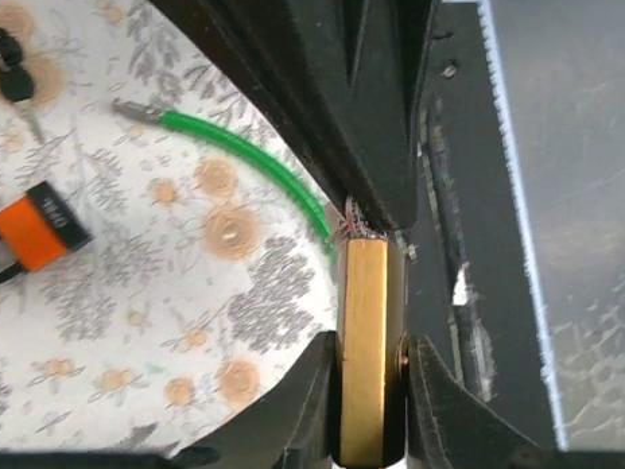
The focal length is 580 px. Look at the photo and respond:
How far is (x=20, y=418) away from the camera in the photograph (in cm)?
37.9

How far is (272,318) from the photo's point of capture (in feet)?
1.384

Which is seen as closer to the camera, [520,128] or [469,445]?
[469,445]

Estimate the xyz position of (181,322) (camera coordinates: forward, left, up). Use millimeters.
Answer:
(410, 89, -61)

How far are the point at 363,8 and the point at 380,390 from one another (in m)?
0.081

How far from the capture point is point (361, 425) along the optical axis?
0.351 feet

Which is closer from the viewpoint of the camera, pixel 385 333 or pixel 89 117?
pixel 385 333

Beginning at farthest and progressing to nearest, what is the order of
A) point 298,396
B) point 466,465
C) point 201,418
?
point 201,418 → point 298,396 → point 466,465

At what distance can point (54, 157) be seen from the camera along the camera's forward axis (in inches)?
16.45

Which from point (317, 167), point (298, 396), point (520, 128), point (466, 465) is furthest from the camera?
point (520, 128)

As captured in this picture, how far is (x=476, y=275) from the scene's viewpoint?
0.456 meters

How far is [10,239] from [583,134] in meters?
0.461

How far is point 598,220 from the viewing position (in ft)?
1.611

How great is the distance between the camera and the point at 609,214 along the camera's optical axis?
1.622 feet

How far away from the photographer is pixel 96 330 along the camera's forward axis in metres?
0.399

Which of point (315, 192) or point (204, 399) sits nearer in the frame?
point (204, 399)

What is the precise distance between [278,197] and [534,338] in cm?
23.5

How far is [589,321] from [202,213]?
1.078ft

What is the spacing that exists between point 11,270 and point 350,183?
1.058ft

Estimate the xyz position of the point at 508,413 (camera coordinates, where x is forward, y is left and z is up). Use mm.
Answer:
(437, -155, -141)

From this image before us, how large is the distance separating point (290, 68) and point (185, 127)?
32.3 centimetres

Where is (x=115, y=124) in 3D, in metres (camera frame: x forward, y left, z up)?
(0.430, 0.137, 0.076)

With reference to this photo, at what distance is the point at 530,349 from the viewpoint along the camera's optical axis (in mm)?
451
